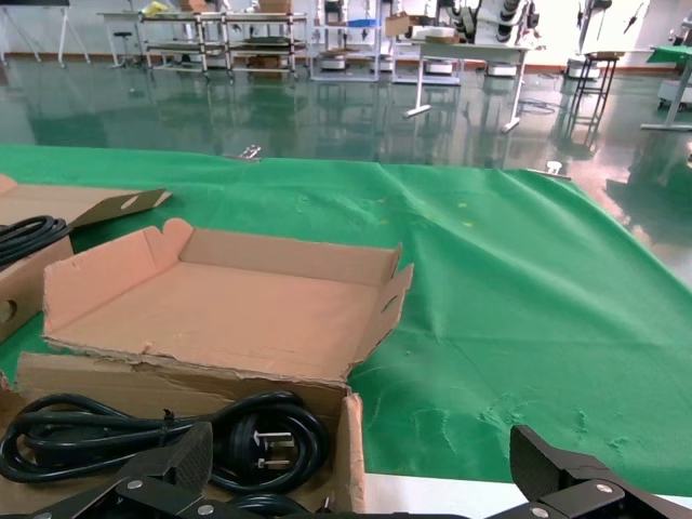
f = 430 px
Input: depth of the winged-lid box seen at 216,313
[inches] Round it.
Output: Estimated at 14 in.
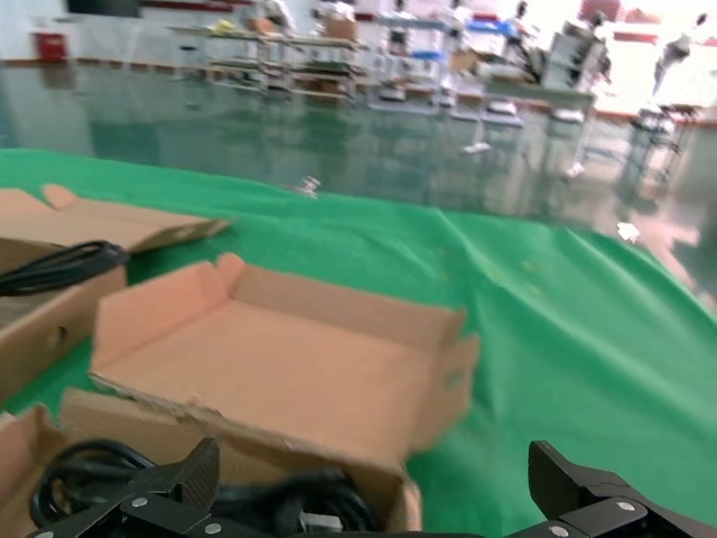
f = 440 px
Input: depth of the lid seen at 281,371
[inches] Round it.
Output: Estimated at 14 in.
